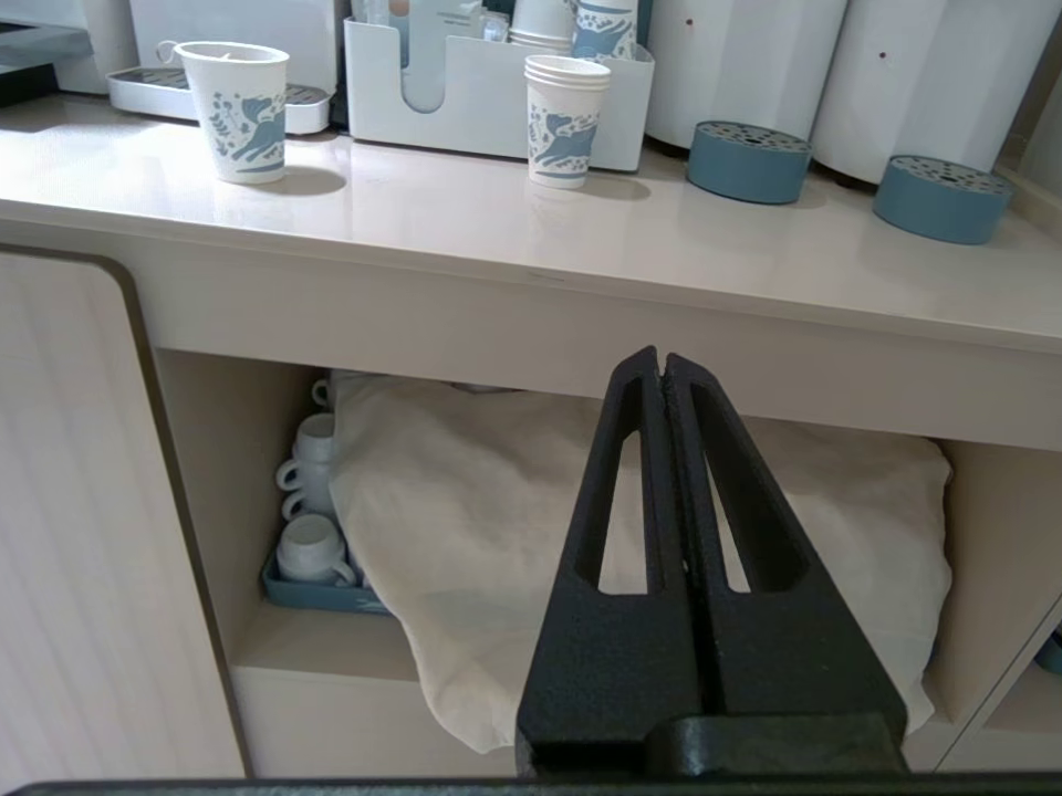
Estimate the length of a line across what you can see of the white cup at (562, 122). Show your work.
Actual span ≈ 6.0 cm
Opposite edges: (528, 117), (597, 128)
Apparent span = √((597 - 528)² + (128 - 117)²) = 70 px
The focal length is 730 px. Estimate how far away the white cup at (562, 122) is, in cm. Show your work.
Distance from the camera = focal length × actual span / apparent span = 730 × 6.0 / 70 = 62.6 cm
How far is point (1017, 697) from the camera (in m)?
0.87
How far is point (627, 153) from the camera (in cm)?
71.0
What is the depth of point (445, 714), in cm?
76.6
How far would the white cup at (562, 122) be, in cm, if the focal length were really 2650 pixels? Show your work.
Distance from the camera = focal length × actual span / apparent span = 2650 × 6.0 / 70 = 227.1 cm
